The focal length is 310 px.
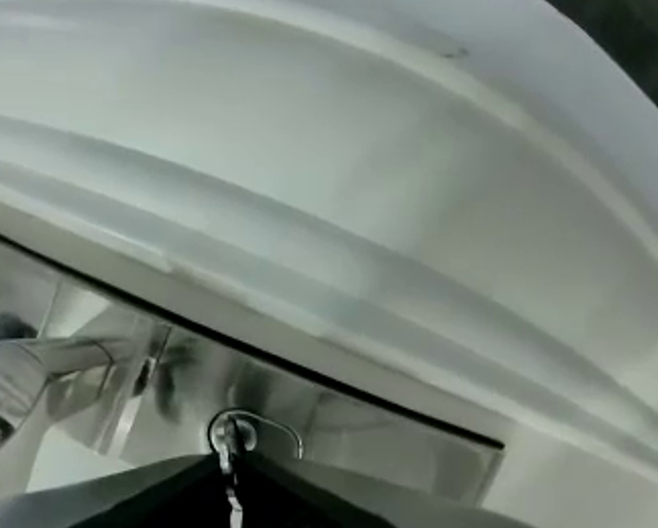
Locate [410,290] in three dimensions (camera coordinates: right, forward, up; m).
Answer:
(0.029, 0.112, -0.009)

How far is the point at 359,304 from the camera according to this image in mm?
108

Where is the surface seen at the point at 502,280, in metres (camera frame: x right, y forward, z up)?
(0.066, 0.117, -0.005)

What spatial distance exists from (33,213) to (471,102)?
0.189m

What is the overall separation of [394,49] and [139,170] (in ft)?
0.334

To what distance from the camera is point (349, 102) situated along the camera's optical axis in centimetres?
10.3

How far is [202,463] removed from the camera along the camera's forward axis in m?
0.084

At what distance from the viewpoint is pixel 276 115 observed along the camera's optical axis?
0.331ft

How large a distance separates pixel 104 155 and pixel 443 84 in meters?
0.126

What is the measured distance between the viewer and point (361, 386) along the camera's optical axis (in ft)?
0.414

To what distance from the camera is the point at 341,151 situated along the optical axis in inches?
4.11

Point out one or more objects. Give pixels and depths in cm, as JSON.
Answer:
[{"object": "key", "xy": [233, 441], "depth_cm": 10.9}]

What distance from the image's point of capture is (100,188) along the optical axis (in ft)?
0.300

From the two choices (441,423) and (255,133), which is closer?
(255,133)

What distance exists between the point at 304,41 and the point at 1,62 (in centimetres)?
14.1

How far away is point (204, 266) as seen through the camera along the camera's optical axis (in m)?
0.098

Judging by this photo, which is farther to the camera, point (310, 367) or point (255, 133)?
point (310, 367)

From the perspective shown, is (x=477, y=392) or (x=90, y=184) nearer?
(x=90, y=184)
